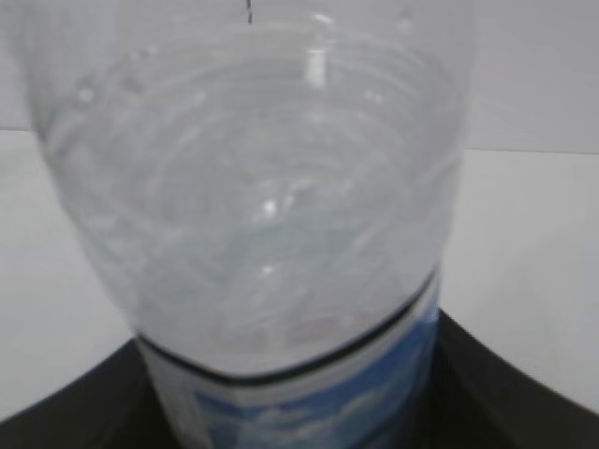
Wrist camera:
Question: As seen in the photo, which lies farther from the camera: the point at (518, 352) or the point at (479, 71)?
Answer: the point at (479, 71)

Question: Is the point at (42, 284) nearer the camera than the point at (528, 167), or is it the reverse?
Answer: the point at (42, 284)

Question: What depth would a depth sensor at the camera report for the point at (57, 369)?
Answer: about 27.4cm

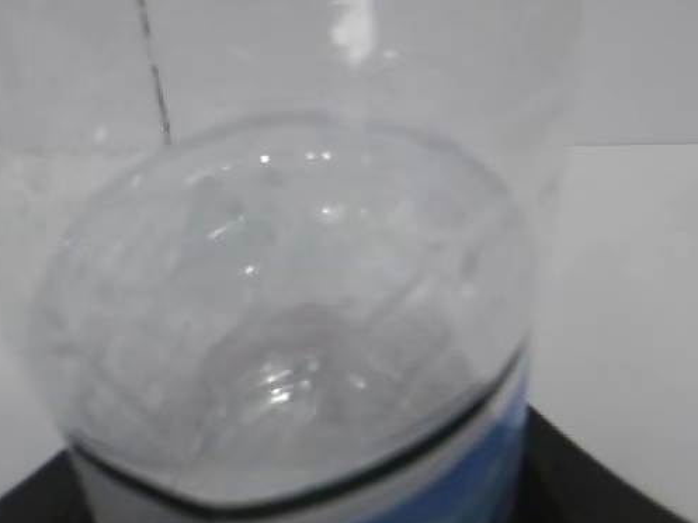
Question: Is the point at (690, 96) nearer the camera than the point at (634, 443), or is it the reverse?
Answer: the point at (634, 443)

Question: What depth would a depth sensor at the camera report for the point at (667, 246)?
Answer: about 29.6cm

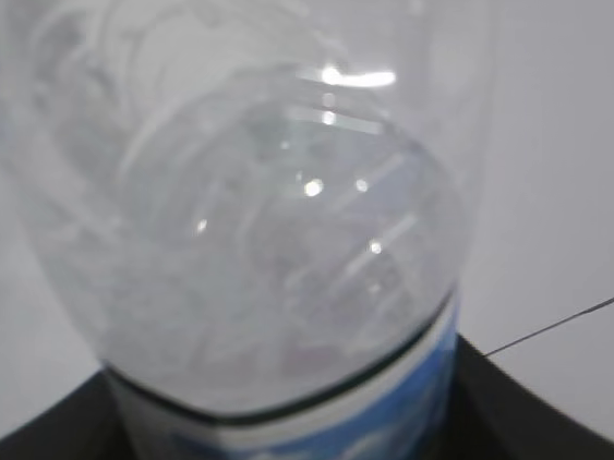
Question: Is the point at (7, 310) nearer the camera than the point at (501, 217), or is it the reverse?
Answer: the point at (7, 310)

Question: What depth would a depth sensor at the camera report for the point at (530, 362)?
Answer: about 38.3cm

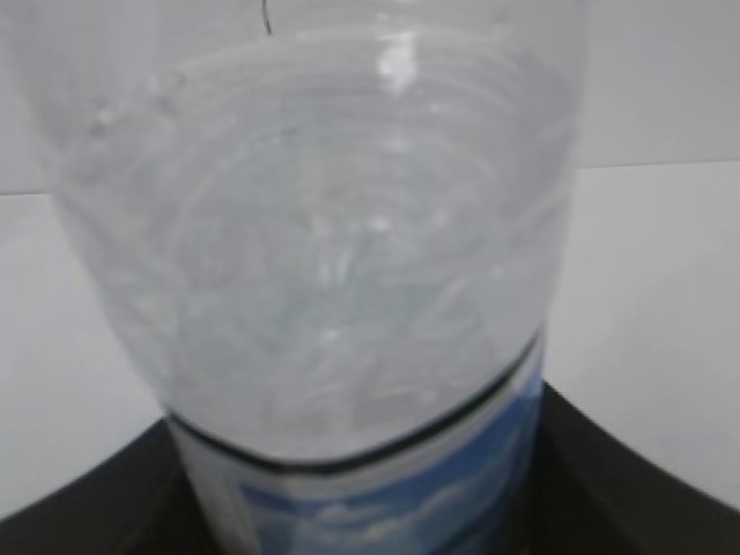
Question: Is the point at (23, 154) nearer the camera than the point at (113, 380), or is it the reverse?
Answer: the point at (113, 380)

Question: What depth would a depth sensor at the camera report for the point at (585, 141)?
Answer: about 44.9cm

